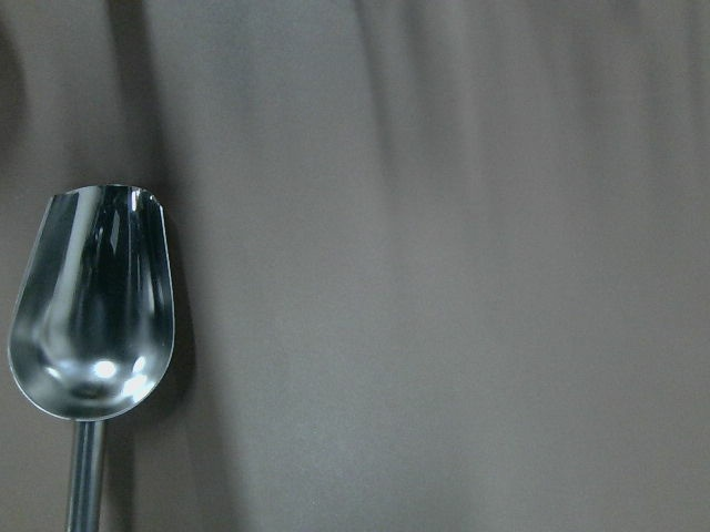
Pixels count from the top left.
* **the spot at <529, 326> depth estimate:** 38 cm
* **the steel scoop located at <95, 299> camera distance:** 32 cm
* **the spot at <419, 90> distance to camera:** 36 cm
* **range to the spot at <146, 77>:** 34 cm
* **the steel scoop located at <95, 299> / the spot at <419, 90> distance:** 26 cm
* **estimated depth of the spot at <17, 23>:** 33 cm
